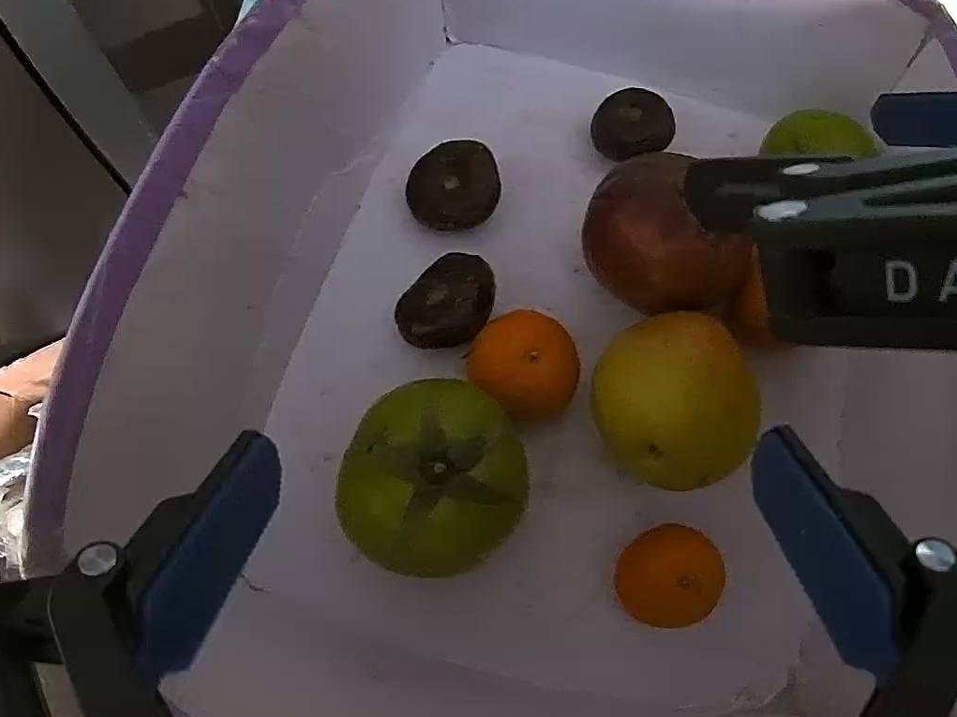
- What width must the gripper clear to close on the dark fruit located at (x=455, y=180), in mm? Just the number.
= 41
- In this picture, how far from the camera is the dark fruit located at (x=455, y=180), in mm? Just the number.
= 241
